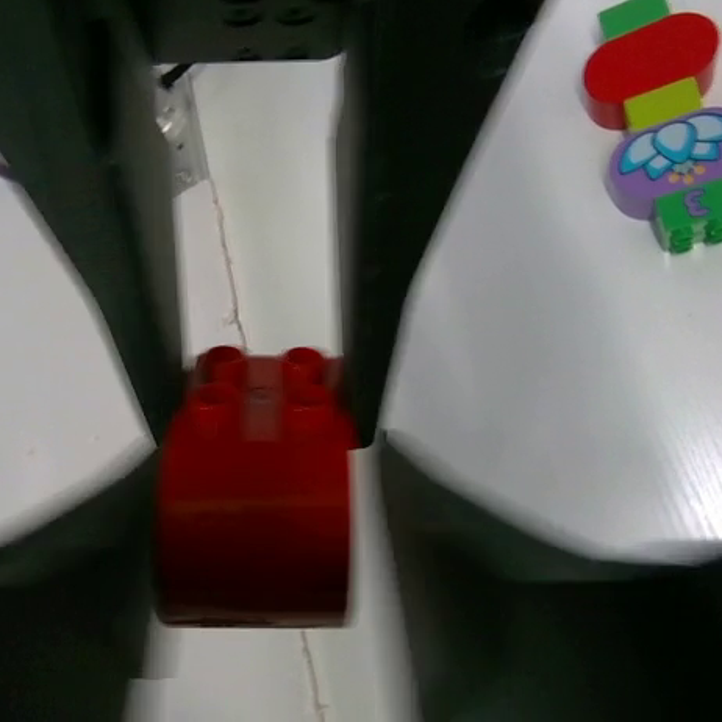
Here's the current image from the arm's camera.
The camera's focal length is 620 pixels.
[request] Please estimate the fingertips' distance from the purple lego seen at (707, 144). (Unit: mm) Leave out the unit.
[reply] 286
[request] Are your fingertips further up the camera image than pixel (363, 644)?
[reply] yes
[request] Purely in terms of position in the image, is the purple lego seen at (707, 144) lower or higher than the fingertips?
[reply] higher
